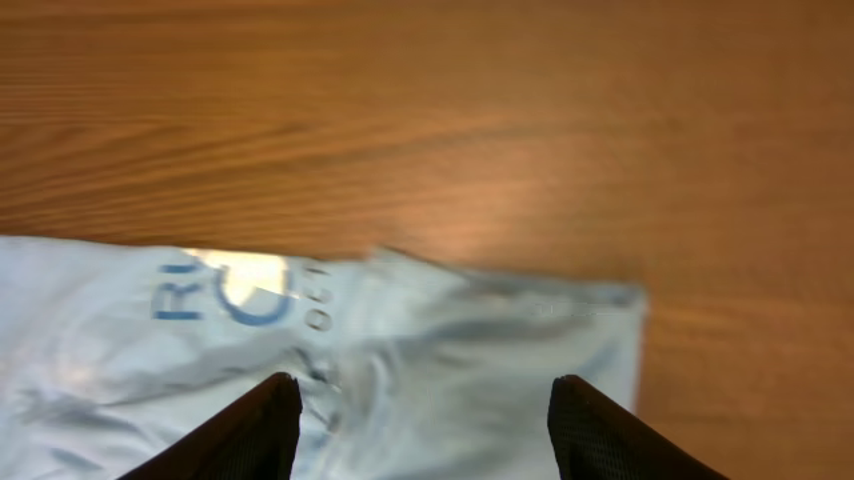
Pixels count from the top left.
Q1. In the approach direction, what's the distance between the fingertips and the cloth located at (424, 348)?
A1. To be level with the cloth located at (424, 348), the gripper must still advance 16.7 cm.

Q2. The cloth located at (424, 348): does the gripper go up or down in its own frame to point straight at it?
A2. To aim directly at the cloth located at (424, 348), the end effector must shift, in its own frame, down.

